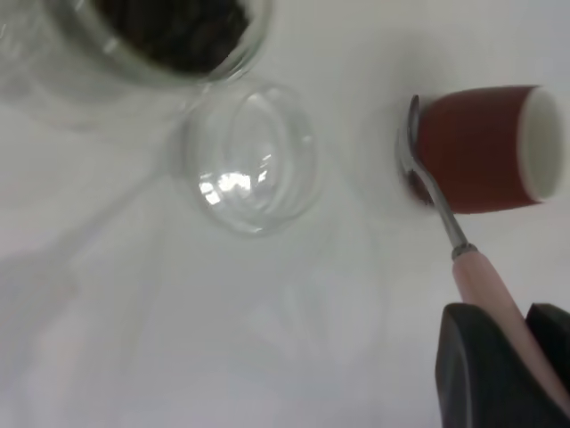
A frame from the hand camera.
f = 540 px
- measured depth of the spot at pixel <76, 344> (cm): 24.8
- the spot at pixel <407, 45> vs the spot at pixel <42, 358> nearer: spot at pixel <42, 358>
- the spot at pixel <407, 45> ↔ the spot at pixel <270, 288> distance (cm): 22.6
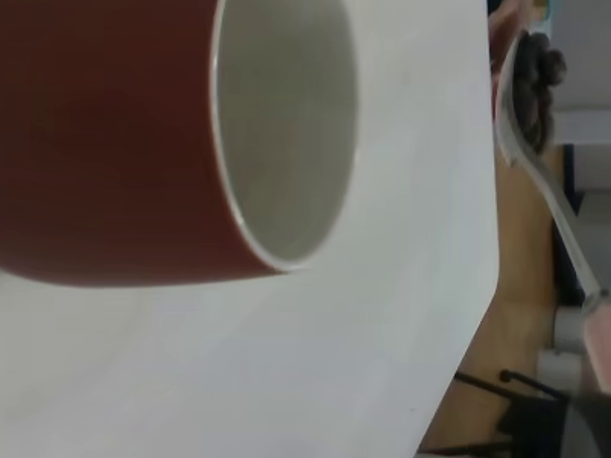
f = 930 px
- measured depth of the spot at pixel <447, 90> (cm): 66.4
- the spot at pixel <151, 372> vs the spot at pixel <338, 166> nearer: spot at pixel <338, 166>
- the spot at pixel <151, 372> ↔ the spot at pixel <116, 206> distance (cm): 14.3
